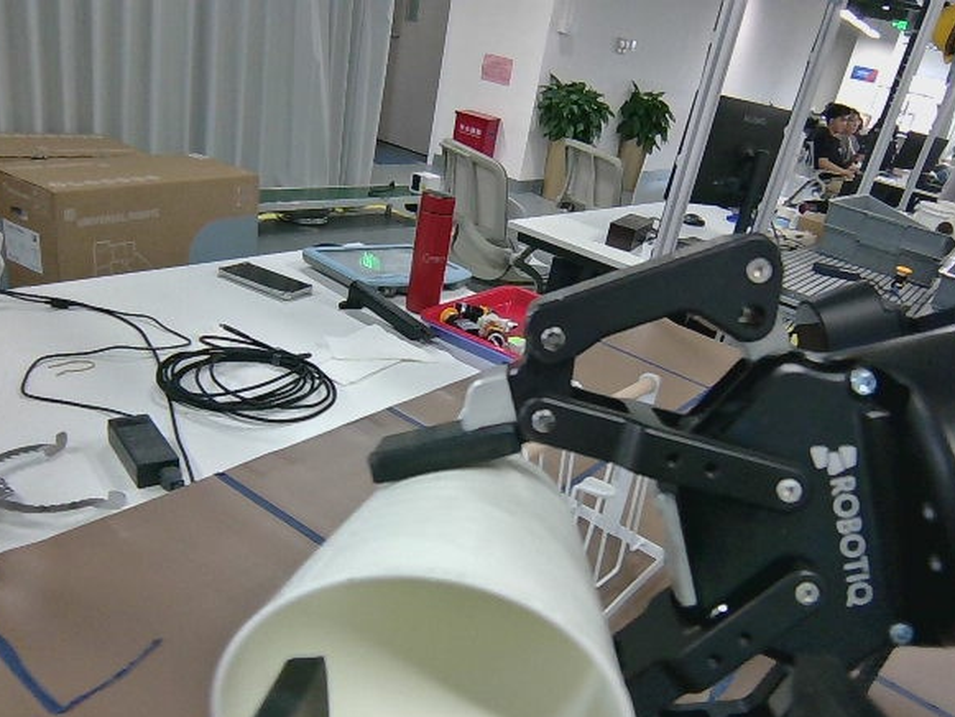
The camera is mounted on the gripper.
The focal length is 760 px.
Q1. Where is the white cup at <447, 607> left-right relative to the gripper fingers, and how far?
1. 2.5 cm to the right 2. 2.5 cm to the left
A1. 2. 2.5 cm to the left

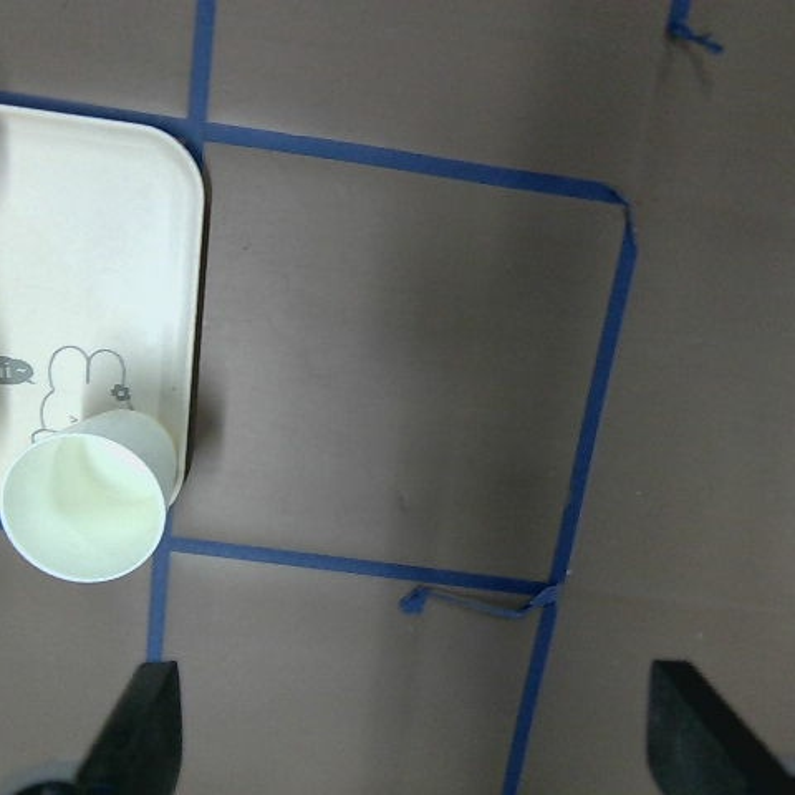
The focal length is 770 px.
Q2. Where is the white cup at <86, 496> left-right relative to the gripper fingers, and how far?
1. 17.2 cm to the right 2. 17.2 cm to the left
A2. 2. 17.2 cm to the left

